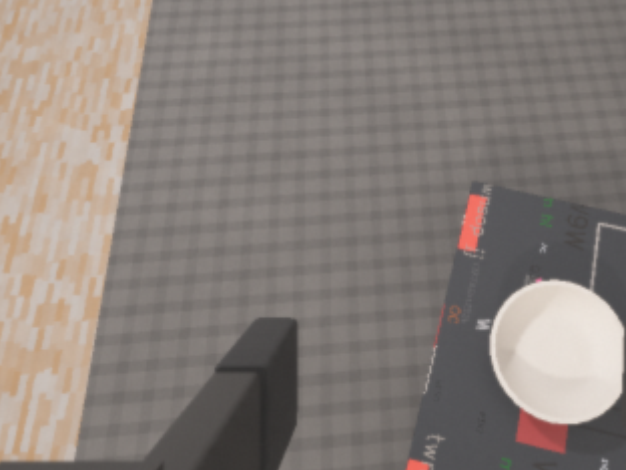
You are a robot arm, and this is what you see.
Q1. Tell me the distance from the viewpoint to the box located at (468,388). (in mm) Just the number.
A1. 411

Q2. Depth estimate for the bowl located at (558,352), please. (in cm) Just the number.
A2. 40.5

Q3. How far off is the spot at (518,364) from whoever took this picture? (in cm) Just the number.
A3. 40.6

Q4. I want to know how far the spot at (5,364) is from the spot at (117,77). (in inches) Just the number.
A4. 24.5

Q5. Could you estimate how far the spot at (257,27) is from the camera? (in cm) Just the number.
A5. 59.5

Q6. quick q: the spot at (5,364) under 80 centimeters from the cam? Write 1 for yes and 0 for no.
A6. 0

